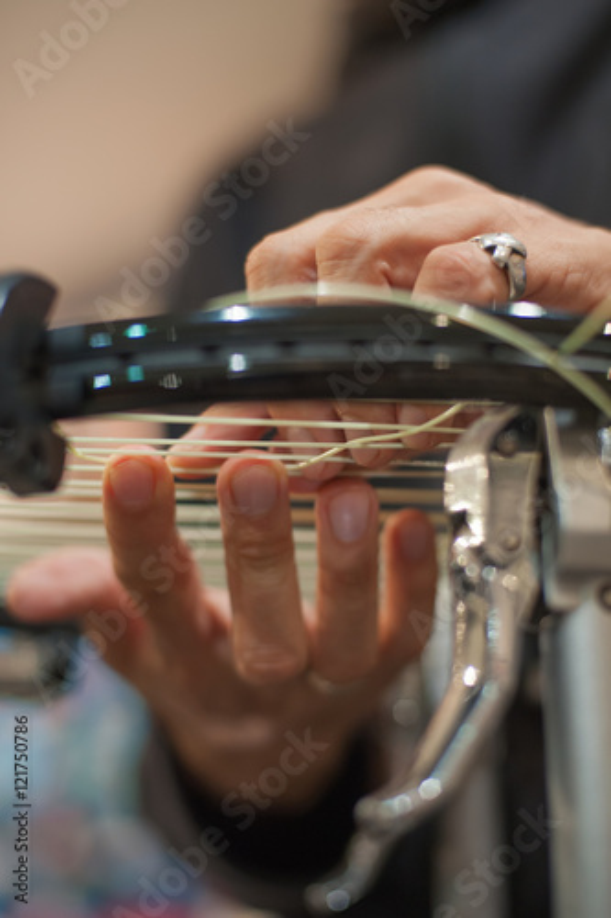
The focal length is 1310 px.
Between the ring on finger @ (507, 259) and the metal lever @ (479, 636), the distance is 11 cm.
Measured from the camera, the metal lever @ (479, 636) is 34 cm away.
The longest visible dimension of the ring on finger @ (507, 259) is 2 cm.
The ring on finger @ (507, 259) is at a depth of 38 cm.
